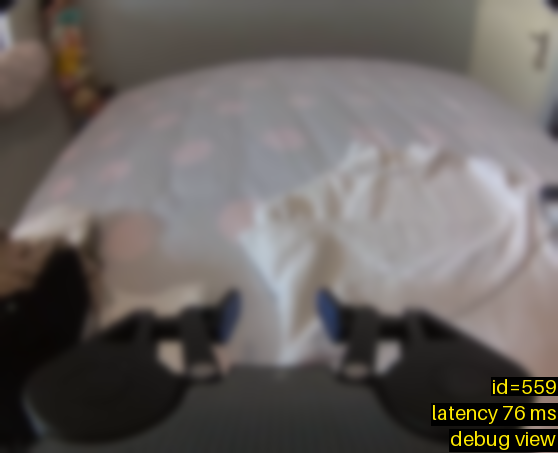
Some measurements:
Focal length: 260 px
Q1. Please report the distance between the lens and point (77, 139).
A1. 53.5 centimetres

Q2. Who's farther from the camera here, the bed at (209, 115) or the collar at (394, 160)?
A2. the bed

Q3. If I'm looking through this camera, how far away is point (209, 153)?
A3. 38.4 centimetres

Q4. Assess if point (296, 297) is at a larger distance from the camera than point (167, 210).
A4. nope

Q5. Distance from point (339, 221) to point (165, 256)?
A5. 19.3 centimetres

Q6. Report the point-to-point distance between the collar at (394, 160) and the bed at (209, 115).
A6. 36.7 centimetres

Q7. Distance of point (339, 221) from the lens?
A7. 28.4 centimetres

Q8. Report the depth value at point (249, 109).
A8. 48.7 centimetres

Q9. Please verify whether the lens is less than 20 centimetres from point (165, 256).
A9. nope

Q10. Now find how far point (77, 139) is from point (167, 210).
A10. 54.1 centimetres

